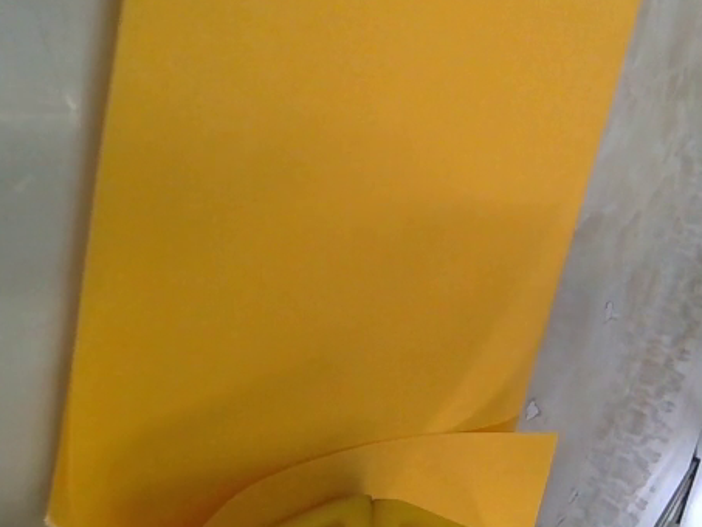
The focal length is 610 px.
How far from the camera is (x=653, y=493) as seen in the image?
1.290ft

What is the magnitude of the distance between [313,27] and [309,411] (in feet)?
0.147

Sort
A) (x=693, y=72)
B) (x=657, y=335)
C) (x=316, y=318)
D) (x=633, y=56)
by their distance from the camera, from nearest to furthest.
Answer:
1. (x=316, y=318)
2. (x=633, y=56)
3. (x=693, y=72)
4. (x=657, y=335)

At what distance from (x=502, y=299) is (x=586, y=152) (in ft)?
0.114

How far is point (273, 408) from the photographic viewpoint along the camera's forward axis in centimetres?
7.2

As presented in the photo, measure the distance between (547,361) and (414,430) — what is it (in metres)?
0.066

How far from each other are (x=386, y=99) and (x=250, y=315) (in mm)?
30

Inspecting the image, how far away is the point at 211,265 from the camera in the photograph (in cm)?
6.1

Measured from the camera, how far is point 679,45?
0.171 m

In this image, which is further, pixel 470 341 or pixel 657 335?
pixel 657 335

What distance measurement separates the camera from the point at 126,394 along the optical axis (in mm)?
57

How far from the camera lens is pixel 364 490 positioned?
0.293ft

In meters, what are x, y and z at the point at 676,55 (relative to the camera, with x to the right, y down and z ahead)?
(0.091, -0.058, 0.171)

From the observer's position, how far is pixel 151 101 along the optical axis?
0.172 ft

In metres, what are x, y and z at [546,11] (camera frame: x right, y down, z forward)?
(0.030, -0.038, 0.094)

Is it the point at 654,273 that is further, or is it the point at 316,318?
the point at 654,273

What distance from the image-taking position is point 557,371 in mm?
158

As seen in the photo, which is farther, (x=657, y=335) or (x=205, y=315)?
(x=657, y=335)

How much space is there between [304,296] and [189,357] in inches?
0.62

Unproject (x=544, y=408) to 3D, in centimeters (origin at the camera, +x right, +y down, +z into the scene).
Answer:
(5.1, 3.8, 15.8)

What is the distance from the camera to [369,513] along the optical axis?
0.082 metres

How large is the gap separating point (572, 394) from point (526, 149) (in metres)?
0.102

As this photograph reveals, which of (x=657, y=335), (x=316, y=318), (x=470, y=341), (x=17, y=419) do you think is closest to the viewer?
(x=17, y=419)
